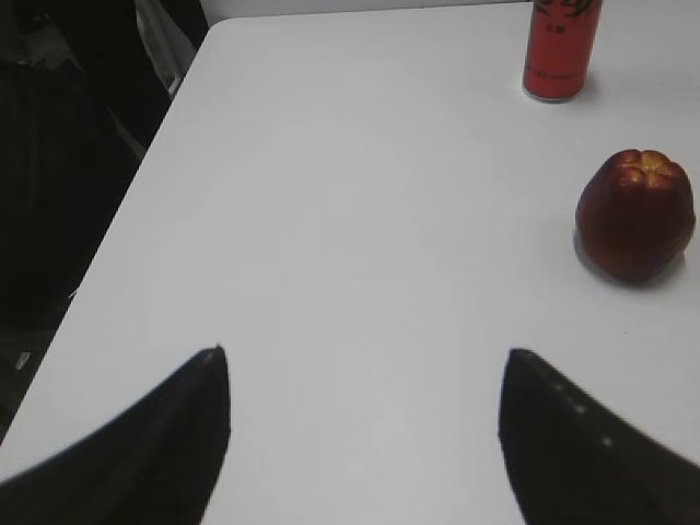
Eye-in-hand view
Estimate the camera's range to the surface at (x=53, y=108).
It's 794 mm away.

Measure the straight-line distance from the table at (x=350, y=219) to the surface at (x=261, y=474).
Roughly 195 mm.

How far into the scene is the surface at (x=454, y=112), counting from the camera?
Depth: 491 mm.

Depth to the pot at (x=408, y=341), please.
I can't answer that: there isn't a pot in the photo.

